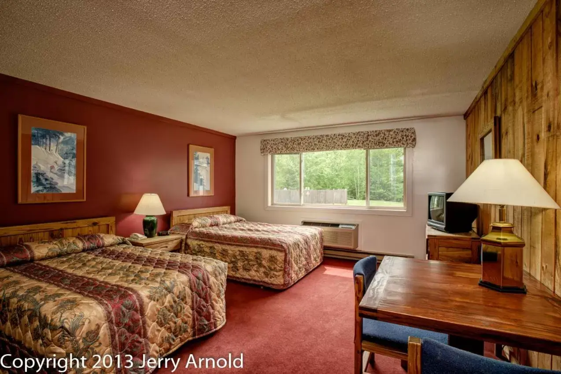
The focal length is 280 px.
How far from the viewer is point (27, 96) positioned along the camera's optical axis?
291cm

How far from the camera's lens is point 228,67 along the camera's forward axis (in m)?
2.54

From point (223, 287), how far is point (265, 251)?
106 centimetres

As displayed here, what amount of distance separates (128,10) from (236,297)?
2.90 m

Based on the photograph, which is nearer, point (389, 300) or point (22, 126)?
point (389, 300)

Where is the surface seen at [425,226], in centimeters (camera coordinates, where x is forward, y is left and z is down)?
(441, -229, 63)

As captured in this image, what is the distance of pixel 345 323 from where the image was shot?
105 inches

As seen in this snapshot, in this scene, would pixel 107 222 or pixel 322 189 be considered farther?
pixel 322 189

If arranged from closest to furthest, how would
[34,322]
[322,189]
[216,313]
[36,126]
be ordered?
[34,322] < [216,313] < [36,126] < [322,189]

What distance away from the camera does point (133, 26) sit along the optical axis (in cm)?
188

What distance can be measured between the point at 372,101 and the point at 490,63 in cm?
132

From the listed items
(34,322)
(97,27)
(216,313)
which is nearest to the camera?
(34,322)

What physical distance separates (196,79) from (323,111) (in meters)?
1.94

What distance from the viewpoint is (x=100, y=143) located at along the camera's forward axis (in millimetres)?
3539

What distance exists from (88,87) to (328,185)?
3911mm

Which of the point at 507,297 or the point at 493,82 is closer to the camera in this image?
the point at 507,297

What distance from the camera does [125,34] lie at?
78.1 inches

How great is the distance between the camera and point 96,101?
3.47 metres

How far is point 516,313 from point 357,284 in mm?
666

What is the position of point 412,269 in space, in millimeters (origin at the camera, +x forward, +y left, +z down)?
(1773, -839, 526)

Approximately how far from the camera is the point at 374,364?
82.7 inches

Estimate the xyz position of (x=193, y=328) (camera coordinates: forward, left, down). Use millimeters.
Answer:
(2287, 707, 1158)

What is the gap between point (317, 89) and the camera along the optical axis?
3141mm
